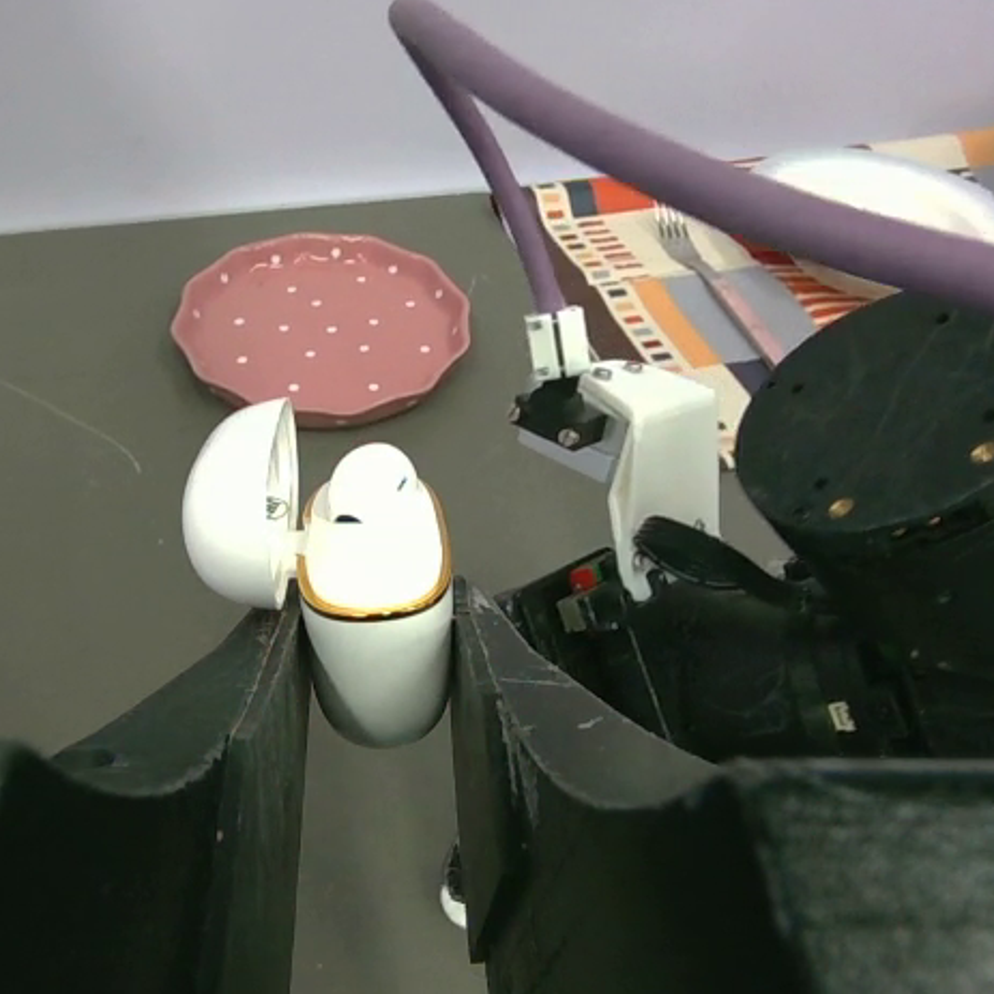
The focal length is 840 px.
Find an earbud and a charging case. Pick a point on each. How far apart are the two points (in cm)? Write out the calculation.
Earbud: at (372, 486), depth ~ 13.5 cm
Charging case: at (372, 578), depth ~ 11.8 cm
Difference in the image plane ~ 1.3 cm
Depth difference = 13.5 - 11.8 = 1.7 cm
Distance = sqrt(difference in the image plane**2 + depth difference**2) = sqrt(1.3**2 + 1.7**2) = 2.1 cm
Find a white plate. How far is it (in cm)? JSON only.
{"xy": [902, 189], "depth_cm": 68.2}
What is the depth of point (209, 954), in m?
0.07
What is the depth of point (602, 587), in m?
0.23
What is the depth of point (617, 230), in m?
0.68
